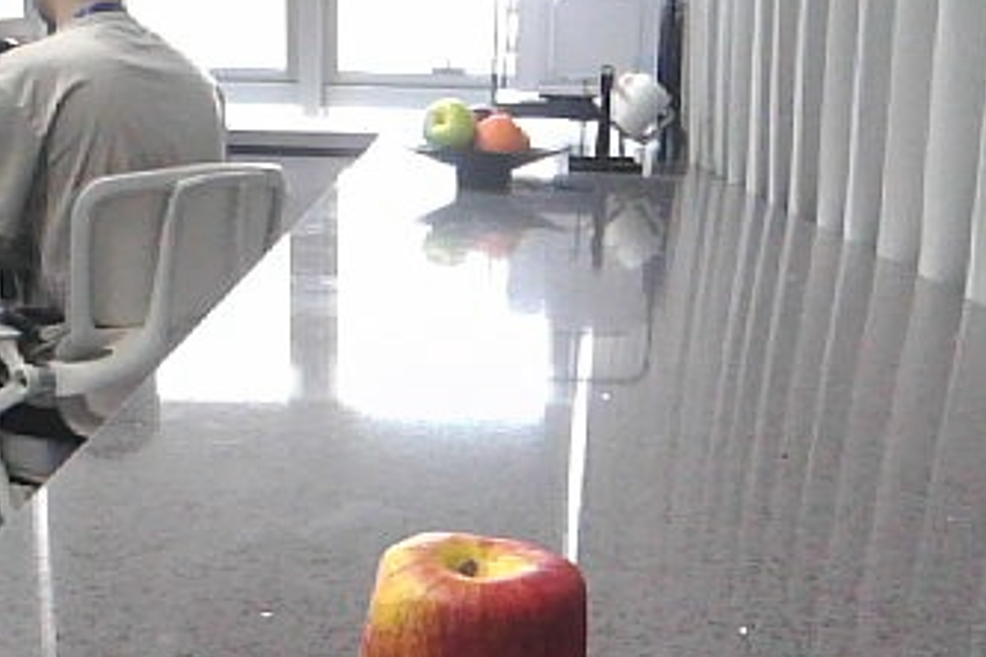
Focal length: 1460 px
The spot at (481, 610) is 6.0 centimetres above the work surface.
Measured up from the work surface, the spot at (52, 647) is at 0.0 centimetres.
